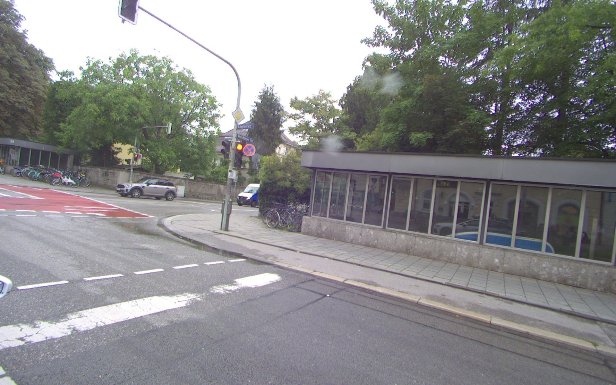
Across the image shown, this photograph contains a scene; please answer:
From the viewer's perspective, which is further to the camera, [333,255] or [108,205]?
[108,205]

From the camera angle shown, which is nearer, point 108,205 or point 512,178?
point 512,178

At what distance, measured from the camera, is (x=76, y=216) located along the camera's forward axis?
33.9 ft

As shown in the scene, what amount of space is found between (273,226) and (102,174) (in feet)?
77.9

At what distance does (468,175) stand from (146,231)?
30.5 ft

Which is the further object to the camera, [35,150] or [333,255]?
[35,150]

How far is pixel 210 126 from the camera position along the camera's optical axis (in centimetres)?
3499

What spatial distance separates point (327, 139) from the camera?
24.7 m

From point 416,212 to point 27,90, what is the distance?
153 ft

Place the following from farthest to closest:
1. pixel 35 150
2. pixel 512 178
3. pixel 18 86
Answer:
pixel 18 86 → pixel 35 150 → pixel 512 178

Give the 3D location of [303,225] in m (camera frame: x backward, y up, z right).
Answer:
(-11.96, -0.88, -0.21)

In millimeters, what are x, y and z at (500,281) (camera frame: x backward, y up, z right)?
(-7547, -1852, 4569)

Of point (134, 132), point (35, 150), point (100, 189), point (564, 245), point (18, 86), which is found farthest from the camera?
point (18, 86)

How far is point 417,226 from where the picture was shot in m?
13.7

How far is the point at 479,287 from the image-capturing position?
6.81 m

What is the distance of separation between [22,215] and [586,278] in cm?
1514

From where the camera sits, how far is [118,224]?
10.0 meters

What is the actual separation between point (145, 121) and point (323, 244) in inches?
966

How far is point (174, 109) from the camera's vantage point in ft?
97.2

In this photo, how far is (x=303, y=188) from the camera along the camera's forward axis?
16.6m

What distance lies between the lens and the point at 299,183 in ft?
54.5

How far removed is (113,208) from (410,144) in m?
13.3

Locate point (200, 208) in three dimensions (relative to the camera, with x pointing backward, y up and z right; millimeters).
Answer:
(-20727, -443, -7110)
